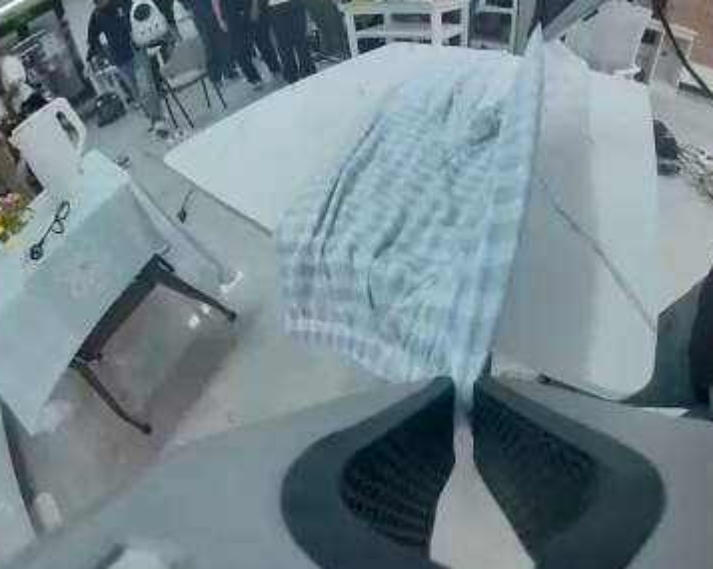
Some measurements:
Prompt: Where in the image can you see any cloth?
Response: <410, 208>

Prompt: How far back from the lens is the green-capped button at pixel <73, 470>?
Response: I can't see the green-capped button here.

